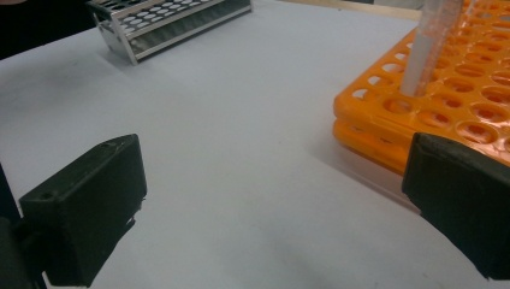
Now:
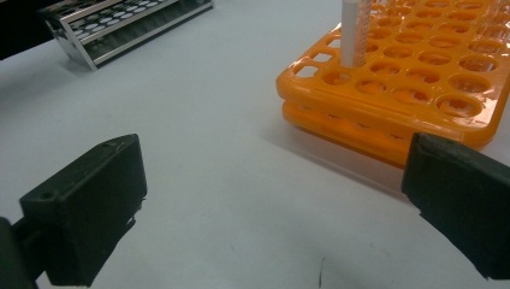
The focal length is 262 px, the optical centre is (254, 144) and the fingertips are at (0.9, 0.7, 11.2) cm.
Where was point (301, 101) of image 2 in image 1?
[353, 122]
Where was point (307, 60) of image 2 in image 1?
[365, 82]
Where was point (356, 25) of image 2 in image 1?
[425, 57]
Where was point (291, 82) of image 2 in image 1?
[350, 103]
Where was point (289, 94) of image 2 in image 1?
[343, 114]
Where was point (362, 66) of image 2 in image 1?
[423, 96]
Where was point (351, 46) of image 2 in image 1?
[416, 75]
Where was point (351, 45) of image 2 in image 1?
[416, 75]
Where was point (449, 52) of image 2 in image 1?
out of view
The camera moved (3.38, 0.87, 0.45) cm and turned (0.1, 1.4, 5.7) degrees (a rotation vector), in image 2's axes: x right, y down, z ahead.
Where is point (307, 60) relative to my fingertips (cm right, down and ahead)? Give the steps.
In image 1: (365, 82)
Lens distortion: small
With the camera's turn undone = (365, 82) rotated by (-0.1, -1.4, -5.7) degrees = (351, 73)
Parallax in x = 351 − 307 = 44 px
Pixels from centre = 351 − 254 = 97 px
Depth = (focal length × move right − pixels from centre × move ahead) / parallax = (262 × 3.38 − 97 × 0.45) / 44 = (885.56 − 43.65) / 44 = 841.91 / 44 = 19.1 cm
Right of the camera = (x − centre x) × depth / focal length = (307 − 254) × 19.1 / 262 = 3.9 cm
Down from the camera = (y − centre y) × depth / focal length = (60 − 144) × 19.1 / 262 = -6.1 cm
From the fingertips = (right, down, depth) − fingertips = (3.9, -6.1, 19.1) − (0.9, 0.7, 11.2) = (3.0, -6.8, 7.9) cm
Between the fingers? no
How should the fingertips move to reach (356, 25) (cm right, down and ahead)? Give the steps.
In image 1: (425, 57)
Lens distortion: small
With the camera's turn undone = (425, 57) rotated by (-0.1, -1.4, -5.7) degrees = (407, 43)
Parallax in x = 407 − 356 = 51 px
Pixels from centre = 407 − 254 = 153 px
Depth = (focal length × move right − pixels from centre × move ahead) / parallax = (262 × 3.38 − 153 × 0.45) / 51 = (885.56 − 68.85) / 51 = 816.71 / 51 = 16.0 cm
Right of the camera = (x − centre x) × depth / focal length = (356 − 254) × 16.0 / 262 = 6.2 cm
Down from the camera = (y − centre y) × depth / focal length = (25 − 144) × 16.0 / 262 = -7.3 cm
From the fingertips = (right, down, depth) − fingertips = (6.2, -7.3, 16.0) − (0.9, 0.7, 11.2) = (5.3, -8.0, 4.8) cm
Between the fingers? no
